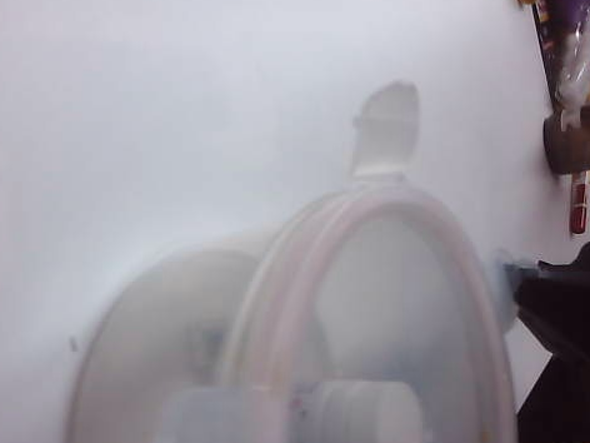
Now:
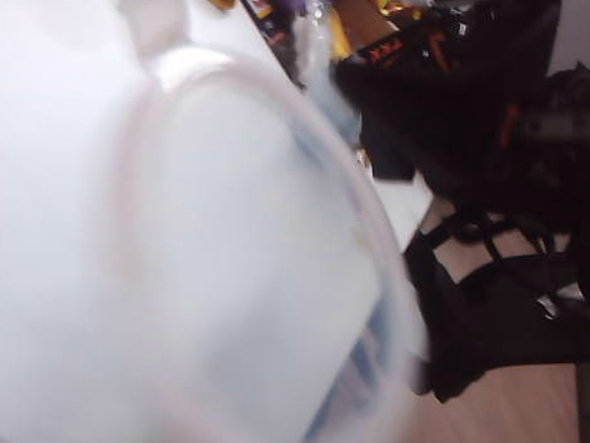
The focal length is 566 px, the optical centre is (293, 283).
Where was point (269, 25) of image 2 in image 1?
[545, 31]
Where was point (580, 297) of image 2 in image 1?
moved
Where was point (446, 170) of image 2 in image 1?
moved
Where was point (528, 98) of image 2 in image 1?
moved
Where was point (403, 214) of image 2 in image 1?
out of view
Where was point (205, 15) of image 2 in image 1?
[509, 3]
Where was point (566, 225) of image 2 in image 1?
moved
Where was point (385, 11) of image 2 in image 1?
out of view
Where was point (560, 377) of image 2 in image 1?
out of view
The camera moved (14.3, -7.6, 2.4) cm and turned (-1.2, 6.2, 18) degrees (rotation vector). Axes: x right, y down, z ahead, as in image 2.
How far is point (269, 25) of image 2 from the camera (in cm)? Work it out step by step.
In image 1: (545, 31)
Lens distortion: small
Without the rotation = (545, 31) rotated by (1.2, -6.2, -18) degrees = (390, -29)
Disparity in x = 390 - 269 = 121 px
Pixels from centre = 390 - 293 = 97 px
Depth = (focal length * move right - pixels from centre * move ahead) / disparity = (566 * 14.3 - 97 * 2.4) / 121 = (8093.8 - 232.8) / 121 = 7861 / 121 = 65.0 cm
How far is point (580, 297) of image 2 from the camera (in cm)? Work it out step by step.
In image 1: it moved, so can't triangulate
Estimated depth ~ 33.6 cm
